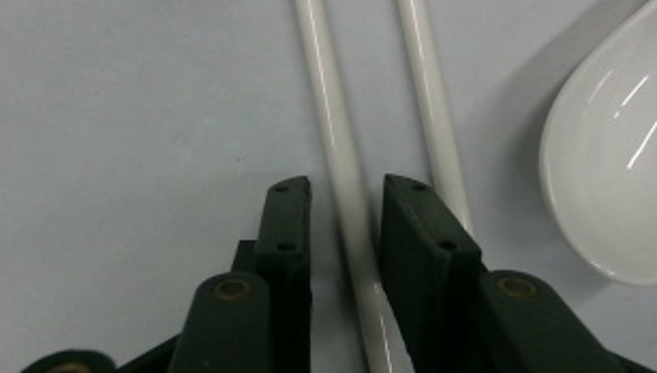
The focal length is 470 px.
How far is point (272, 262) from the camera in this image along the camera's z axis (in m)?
0.07

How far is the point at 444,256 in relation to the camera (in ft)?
0.23

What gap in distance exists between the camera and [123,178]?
107 millimetres

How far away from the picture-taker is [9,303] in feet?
0.35

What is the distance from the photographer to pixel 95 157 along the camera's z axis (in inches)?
4.17

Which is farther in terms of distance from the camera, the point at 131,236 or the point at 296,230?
the point at 131,236

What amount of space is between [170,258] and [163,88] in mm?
40

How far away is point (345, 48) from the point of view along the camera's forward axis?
0.11 metres

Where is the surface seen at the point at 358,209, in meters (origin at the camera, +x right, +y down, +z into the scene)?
(0.007, 0.005, 0.113)

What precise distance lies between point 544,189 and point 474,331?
0.132ft

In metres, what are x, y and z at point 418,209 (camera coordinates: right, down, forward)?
(0.016, 0.004, 0.084)

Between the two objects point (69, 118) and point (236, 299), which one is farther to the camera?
point (69, 118)

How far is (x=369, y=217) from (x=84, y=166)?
0.07 meters

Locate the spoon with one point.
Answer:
(649,151)

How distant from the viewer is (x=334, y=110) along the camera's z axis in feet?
0.36

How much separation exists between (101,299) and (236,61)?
0.213 ft

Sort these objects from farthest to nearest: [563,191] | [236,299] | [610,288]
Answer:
[610,288] > [563,191] > [236,299]

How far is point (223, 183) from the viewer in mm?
109
